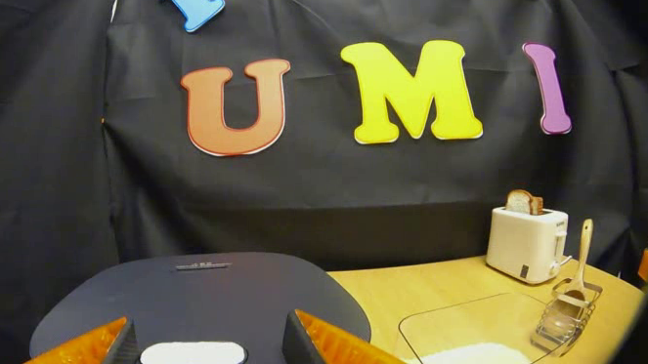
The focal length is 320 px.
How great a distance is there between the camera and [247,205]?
29.31 inches

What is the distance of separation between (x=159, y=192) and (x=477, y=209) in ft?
2.820

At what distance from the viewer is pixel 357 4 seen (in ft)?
2.410

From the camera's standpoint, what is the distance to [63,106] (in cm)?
63.0

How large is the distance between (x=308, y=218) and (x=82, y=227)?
2.094ft

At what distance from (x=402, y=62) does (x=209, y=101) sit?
0.529 metres

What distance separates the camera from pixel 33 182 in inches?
21.34

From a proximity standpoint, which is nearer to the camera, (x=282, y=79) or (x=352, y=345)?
(x=352, y=345)

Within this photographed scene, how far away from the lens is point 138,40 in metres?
0.808

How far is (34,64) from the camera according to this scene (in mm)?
529

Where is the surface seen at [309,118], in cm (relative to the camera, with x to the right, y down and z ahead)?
(-3.1, -17.7, 75.9)

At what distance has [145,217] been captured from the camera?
77.9 centimetres

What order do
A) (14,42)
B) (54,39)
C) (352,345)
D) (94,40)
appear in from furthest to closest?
(94,40) → (54,39) → (14,42) → (352,345)

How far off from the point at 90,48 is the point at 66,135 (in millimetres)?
371

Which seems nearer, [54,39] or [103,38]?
[54,39]

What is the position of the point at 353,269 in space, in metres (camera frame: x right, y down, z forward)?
(0.086, 0.250, 0.774)

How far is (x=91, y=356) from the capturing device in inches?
3.06

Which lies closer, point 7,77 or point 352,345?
point 352,345

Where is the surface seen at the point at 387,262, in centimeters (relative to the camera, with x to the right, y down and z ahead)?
(17.5, 22.9, 77.5)

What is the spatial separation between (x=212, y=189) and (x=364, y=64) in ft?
1.741

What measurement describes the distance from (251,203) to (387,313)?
0.436 meters

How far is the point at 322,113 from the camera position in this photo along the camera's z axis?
0.756 meters

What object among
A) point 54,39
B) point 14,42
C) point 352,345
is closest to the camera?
point 352,345
